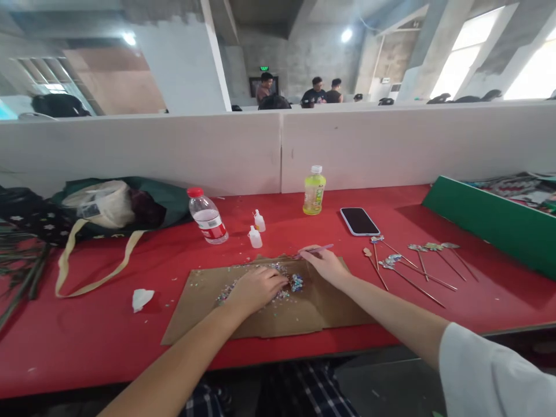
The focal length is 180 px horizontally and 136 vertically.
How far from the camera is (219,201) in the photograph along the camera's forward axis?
0.791m

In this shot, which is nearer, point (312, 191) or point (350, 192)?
point (312, 191)

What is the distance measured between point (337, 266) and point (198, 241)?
42.3 cm

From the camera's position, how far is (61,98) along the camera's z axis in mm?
900

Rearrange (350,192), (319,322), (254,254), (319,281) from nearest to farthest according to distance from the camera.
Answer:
(319,322) < (319,281) < (254,254) < (350,192)

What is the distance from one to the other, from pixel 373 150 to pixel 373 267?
643mm

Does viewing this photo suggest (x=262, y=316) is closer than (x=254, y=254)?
Yes

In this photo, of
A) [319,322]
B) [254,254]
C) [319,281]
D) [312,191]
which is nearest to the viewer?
[319,322]

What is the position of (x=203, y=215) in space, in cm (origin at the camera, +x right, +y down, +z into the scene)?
(-18.8, 2.3, 46.9)

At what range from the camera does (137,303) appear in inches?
14.65

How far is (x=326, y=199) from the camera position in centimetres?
73.8

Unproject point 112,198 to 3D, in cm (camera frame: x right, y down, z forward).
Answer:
(-48.4, -3.8, 55.1)

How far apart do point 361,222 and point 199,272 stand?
50.2 cm

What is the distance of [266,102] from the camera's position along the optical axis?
0.952 m

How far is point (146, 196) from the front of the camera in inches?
22.43

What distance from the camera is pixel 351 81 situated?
5.339 metres

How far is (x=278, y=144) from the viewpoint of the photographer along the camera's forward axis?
58.0cm

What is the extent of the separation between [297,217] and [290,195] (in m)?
0.193

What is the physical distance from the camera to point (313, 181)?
563 mm

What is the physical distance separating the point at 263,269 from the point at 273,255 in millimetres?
101

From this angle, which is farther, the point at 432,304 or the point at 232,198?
the point at 232,198

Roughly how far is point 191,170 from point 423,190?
974 millimetres

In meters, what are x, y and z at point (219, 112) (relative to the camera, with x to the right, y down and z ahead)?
(-0.494, -1.080, 1.592)
